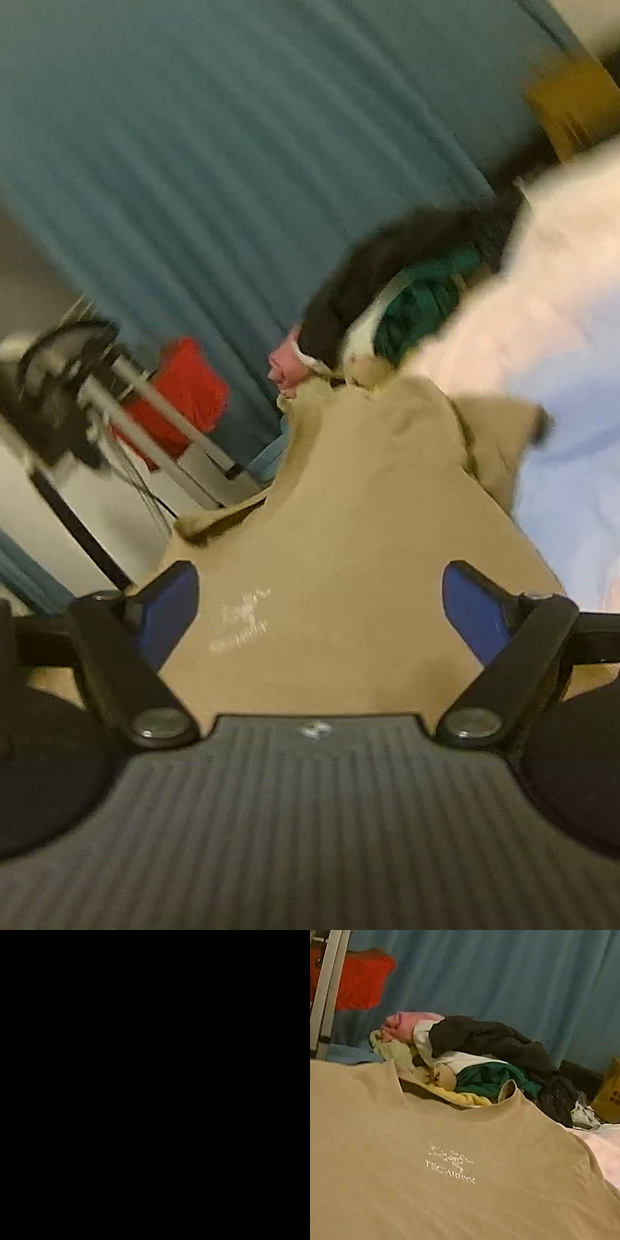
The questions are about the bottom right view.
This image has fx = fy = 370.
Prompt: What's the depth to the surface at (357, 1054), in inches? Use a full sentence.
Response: In this image, the depth of the surface at (357, 1054) is roughly 52.0 in.

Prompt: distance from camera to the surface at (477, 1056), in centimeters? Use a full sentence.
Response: Measured from the camera, the surface at (477, 1056) is 124.8 cm away.

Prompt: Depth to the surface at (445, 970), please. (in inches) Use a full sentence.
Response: The surface at (445, 970) has a depth from the camera of 62.1 in.

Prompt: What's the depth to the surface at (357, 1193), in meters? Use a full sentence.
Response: From the lens, the surface at (357, 1193) is about 0.309 m away.

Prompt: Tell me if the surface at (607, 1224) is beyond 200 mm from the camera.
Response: yes

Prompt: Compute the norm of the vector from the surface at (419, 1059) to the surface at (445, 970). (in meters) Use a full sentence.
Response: The distance from the surface at (419, 1059) to the surface at (445, 970) is 0.479 m.

